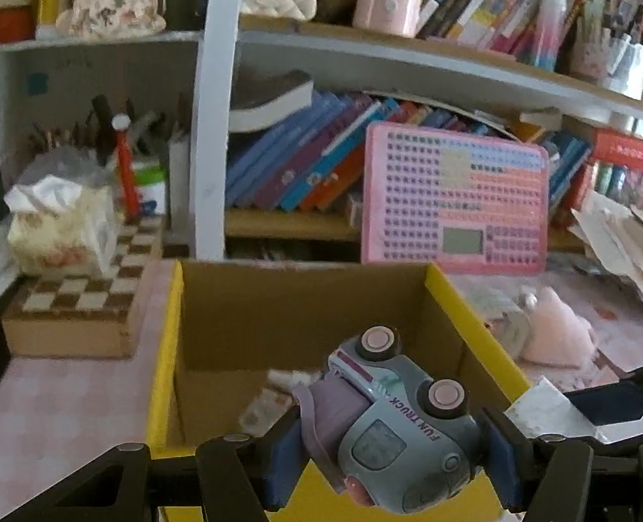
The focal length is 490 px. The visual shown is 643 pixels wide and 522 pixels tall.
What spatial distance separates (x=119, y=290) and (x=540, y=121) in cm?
76.8

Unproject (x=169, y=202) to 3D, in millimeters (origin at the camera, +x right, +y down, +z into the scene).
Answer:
(-235, -91, 723)

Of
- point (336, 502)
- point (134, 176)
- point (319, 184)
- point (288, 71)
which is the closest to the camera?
point (336, 502)

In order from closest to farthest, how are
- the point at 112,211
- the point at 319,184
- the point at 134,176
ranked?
the point at 112,211
the point at 134,176
the point at 319,184

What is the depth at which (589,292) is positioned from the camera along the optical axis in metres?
0.715

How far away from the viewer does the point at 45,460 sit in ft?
1.079

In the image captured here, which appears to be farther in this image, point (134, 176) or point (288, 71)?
point (288, 71)

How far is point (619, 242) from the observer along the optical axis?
0.699 metres

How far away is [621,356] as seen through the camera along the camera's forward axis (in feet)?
1.778

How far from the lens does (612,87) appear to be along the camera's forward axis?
649mm

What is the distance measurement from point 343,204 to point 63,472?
0.563 m

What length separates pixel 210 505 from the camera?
74mm

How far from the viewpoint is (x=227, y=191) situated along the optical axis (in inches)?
28.91

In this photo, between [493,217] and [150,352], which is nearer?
[150,352]

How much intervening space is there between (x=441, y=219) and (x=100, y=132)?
0.586m

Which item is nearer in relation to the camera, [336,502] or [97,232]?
[336,502]

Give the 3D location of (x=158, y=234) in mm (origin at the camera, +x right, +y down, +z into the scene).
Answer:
(-222, -38, 635)

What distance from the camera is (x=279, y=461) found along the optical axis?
106mm

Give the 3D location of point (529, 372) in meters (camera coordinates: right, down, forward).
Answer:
(0.231, 0.125, 0.501)

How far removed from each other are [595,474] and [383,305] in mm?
381

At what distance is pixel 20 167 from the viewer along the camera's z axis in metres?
0.728

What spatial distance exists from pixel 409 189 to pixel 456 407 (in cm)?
60.0

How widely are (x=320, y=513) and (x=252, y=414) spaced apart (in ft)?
0.450
